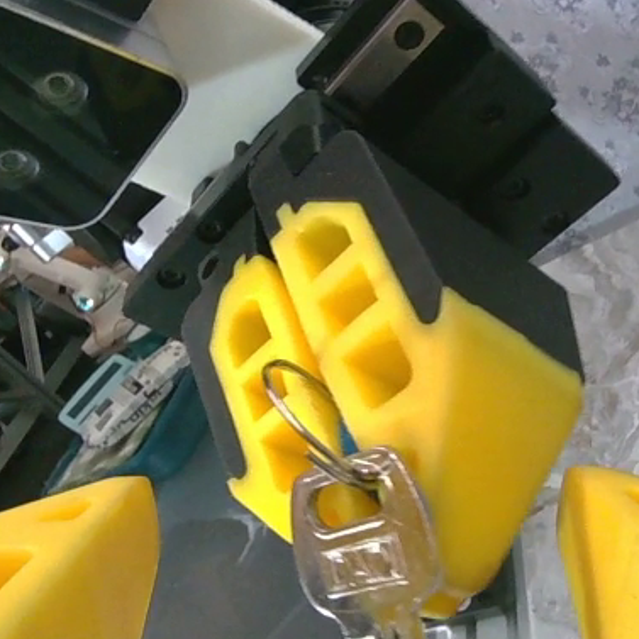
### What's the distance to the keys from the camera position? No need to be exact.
~3 inches

